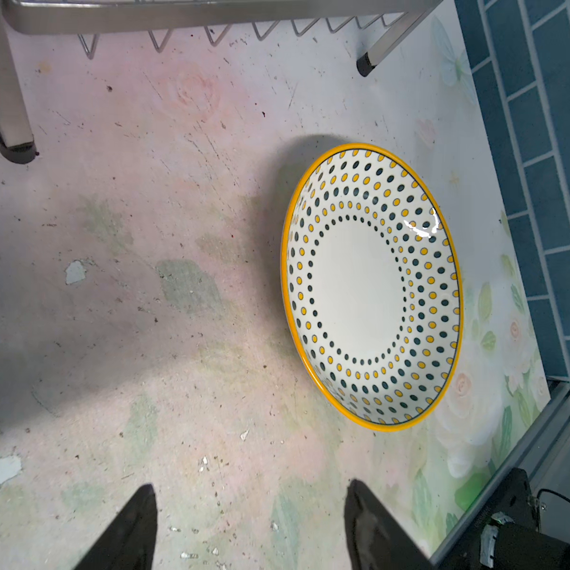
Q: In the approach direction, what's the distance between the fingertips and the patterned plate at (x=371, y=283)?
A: 0.190 metres or so.
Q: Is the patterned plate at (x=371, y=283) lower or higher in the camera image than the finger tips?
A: In the camera image, the patterned plate at (x=371, y=283) appears higher than the finger tips.
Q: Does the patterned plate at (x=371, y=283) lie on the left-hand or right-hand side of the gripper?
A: Going by the photo, right.
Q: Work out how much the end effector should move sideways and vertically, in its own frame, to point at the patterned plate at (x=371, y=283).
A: It's 0.103 metres right and 0.021 metres down in the gripper's frame.
